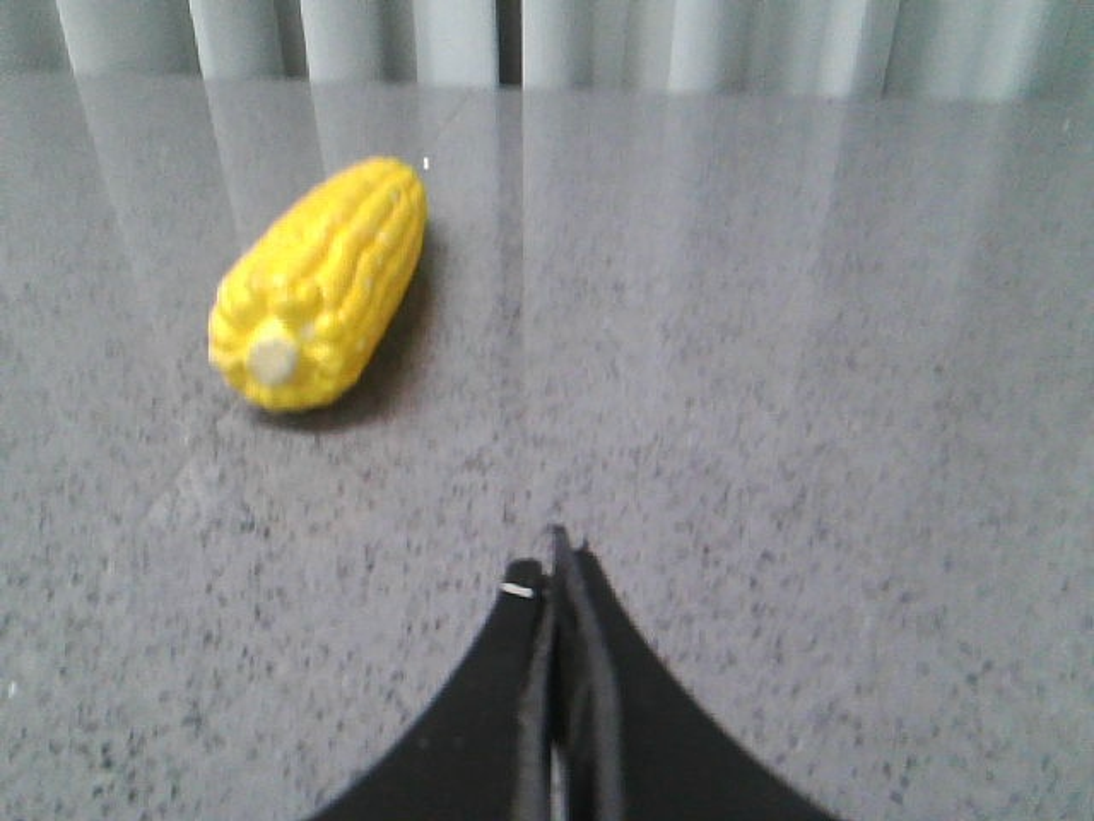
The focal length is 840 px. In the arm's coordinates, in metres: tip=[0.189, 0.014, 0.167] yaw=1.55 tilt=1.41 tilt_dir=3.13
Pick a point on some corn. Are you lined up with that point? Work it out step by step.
Corn: at (305, 307)
Going straight down, the gripper lands: below the image
Error right in the image ≈ -0.072 m
Error up in the image ≈ 0.135 m
Image right, in the arm's axes = (cos(yaw), sin(yaw)) = (cos(1.55), sin(1.55)) = (0.021, 1.000)
Image up, in the arm's axes = (-sin(yaw), cos(yaw)) = (-1.000, 0.021)
Move = error right × image right + error up × image up = -0.072 × (0.021, 1.000) + 0.135 × (-1.000, 0.021) = (-0.137, -0.069) m
Target = tip + move = (0.189, 0.014) + (-0.137, -0.069) = (0.052, -0.055) m
Length of the move = √((-0.137)² + (-0.069)²) = 0.153 m
Lined up (within 0.02 m)? 0.153 ≥ 0.02, so no
